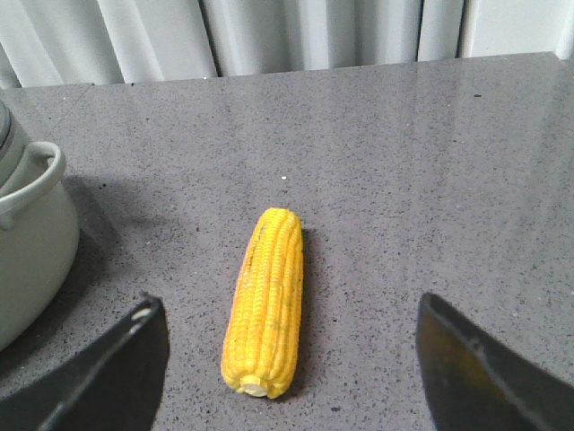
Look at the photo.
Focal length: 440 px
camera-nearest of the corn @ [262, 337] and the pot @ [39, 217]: corn
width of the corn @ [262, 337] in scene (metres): 0.048
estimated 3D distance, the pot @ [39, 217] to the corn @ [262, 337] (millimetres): 210
